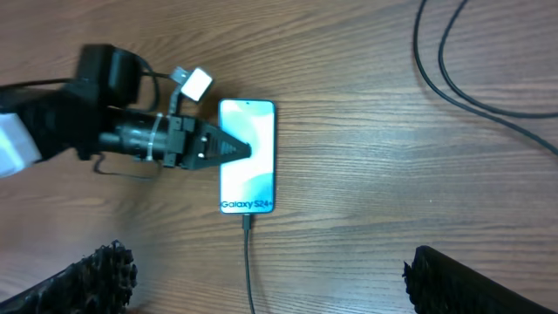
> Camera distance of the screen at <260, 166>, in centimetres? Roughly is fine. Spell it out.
Forty centimetres
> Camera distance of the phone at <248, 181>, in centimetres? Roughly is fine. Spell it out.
Forty centimetres
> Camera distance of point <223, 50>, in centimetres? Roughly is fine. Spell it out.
Forty-five centimetres
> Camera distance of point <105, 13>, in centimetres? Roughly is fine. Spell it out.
Fifty-three centimetres
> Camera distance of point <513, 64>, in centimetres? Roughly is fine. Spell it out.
Thirty-two centimetres
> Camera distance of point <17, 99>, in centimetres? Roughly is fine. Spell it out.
Twenty-seven centimetres
